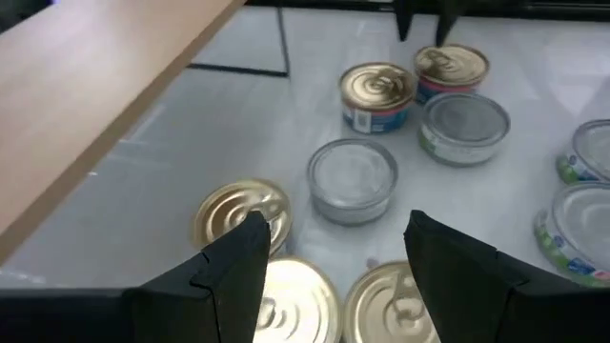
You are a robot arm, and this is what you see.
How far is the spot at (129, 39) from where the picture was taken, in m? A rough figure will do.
approx. 0.26 m

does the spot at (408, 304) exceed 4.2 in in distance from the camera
yes

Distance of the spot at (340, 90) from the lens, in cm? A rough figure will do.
approx. 36 cm

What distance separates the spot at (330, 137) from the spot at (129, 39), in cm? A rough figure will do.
approx. 22 cm

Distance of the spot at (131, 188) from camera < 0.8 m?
yes

